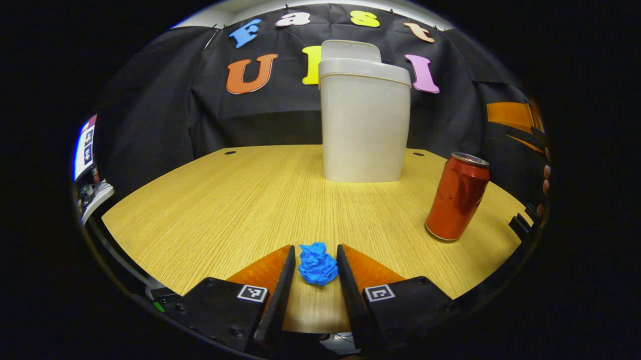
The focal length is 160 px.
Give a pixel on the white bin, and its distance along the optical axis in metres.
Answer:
(364, 125), 0.266 metres

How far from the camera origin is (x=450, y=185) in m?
0.127

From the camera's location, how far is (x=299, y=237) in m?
0.178

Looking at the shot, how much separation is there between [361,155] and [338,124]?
8.0 cm

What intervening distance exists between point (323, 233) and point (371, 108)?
248mm

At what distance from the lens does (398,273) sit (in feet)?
0.393

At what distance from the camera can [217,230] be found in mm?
175

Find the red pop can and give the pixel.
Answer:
[458,197]

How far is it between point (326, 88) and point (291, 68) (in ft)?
1.770

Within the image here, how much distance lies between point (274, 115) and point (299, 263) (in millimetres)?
684

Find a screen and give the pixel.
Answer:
(84, 150)

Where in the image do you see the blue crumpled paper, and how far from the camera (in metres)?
[317,264], 0.121 metres

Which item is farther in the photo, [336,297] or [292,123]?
[292,123]

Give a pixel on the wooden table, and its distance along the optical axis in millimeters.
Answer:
(225, 200), 248 millimeters

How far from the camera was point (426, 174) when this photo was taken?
0.366m

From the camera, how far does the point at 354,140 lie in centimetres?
28.2

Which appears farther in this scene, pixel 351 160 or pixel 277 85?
pixel 277 85

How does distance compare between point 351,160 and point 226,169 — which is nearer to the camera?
point 351,160

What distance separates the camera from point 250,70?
0.554 m

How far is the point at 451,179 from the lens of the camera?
12.5 cm

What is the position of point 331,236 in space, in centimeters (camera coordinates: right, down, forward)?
(1.5, 7.1, 18.0)

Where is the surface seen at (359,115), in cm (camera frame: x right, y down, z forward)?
(7.5, -13.9, 25.7)
